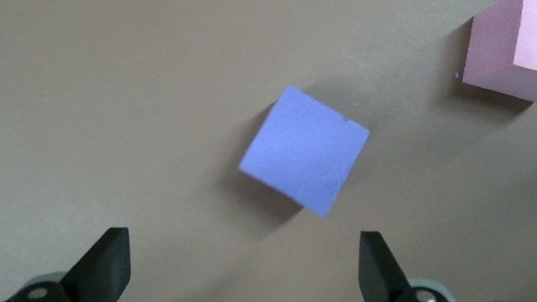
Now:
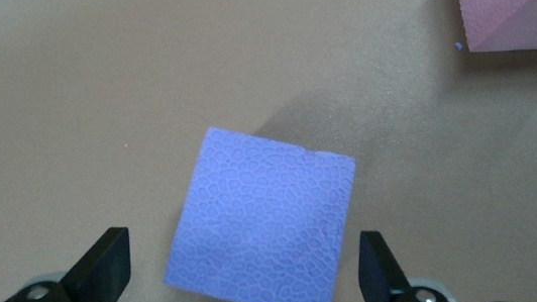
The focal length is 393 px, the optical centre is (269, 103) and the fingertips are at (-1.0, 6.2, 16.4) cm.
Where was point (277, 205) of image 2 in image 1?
[317, 144]
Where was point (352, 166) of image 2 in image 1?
[367, 135]
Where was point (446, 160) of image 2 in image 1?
[419, 148]
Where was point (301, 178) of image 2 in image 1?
[335, 133]
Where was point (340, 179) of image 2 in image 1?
[357, 140]
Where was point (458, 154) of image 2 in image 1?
[428, 147]
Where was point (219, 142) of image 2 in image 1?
[293, 96]
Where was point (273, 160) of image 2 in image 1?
[321, 117]
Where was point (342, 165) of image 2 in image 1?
[361, 133]
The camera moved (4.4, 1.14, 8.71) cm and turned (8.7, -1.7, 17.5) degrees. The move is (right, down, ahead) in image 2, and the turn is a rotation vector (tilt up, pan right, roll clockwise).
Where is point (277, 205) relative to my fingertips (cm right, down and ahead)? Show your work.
Match in image 1: (317, 144)
Lens distortion: small
Without the rotation = (317, 144) rotated by (-8.7, 1.7, -17.5) degrees = (350, 186)
Shift in x = 350 - 277 = 73 px
Pixels from centre = 350 - 269 = 81 px
Depth = (focal length * move right - pixels from centre * move ahead) / shift = (393 * 4.4 - 81 * 8.71) / 73 = (1729.2 - 705.51) / 73 = 1023.69 / 73 = 14.0 cm
Right of the camera = (x - centre x) * depth / focal length = (277 - 269) * 14.0 / 393 = 0.3 cm
Down from the camera = (y - centre y) * depth / focal length = (205 - 103) * 14.0 / 393 = 3.6 cm
Offset = (right, down, depth) - fingertips = (0.3, 3.6, 14.0) - (-1.0, 6.2, 16.4) = (1.3, -2.6, -2.4) cm
Between the fingers? no
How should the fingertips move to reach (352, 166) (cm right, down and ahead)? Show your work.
Match in image 1: (367, 135)
Lens distortion: small
Without the rotation = (367, 135) rotated by (-8.7, 1.7, -17.5) degrees = (396, 162)
Shift in x = 396 - 352 = 44 px
Pixels from centre = 396 - 269 = 127 px
Depth = (focal length * move right - pixels from centre * move ahead) / shift = (393 * 4.4 - 127 * 8.71) / 44 = (1729.2 - 1106.17) / 44 = 623.03 / 44 = 14.2 cm
Right of the camera = (x - centre x) * depth / focal length = (352 - 269) * 14.2 / 393 = 3.0 cm
Down from the camera = (y - centre y) * depth / focal length = (166 - 103) * 14.2 / 393 = 2.3 cm
Offset = (right, down, depth) - fingertips = (3.0, 2.3, 14.2) - (-1.0, 6.2, 16.4) = (4.0, -3.9, -2.2) cm
Between the fingers? no
